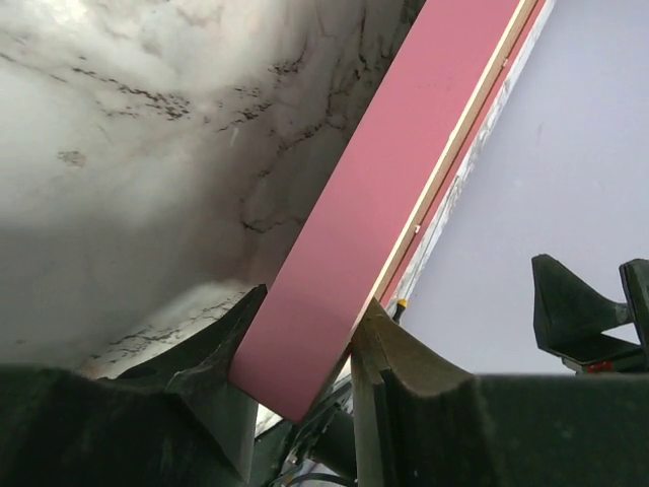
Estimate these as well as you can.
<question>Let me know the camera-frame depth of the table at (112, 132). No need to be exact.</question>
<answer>I'd say 9 centimetres.</answer>
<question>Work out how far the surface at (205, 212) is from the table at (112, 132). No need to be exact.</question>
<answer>They're about 4 centimetres apart.</answer>
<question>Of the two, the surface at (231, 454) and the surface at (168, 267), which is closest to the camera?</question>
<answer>That's the surface at (231, 454).</answer>
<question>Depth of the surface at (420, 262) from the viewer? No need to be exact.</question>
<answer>That's 62 centimetres.</answer>
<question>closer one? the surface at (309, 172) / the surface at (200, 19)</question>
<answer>Pretty sure it's the surface at (200, 19).</answer>
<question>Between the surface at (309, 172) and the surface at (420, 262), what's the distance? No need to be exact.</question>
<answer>Best guess: 47 centimetres.</answer>
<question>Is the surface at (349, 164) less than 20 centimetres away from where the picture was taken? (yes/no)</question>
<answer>Yes.</answer>
